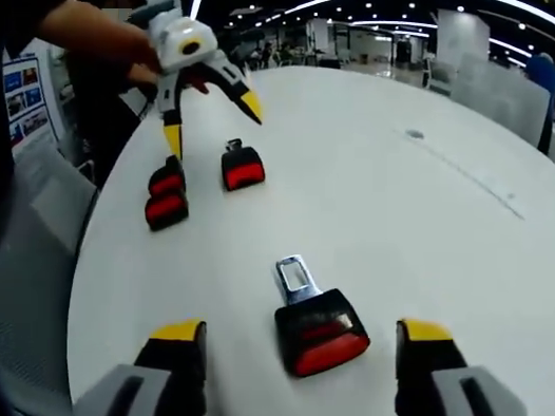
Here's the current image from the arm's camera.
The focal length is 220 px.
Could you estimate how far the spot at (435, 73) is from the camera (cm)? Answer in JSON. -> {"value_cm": 193.0}
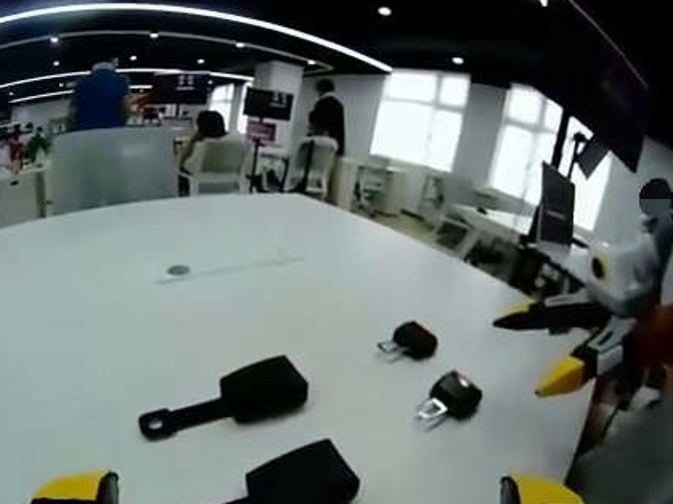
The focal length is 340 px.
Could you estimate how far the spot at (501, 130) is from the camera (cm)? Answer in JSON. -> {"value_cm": 430.8}
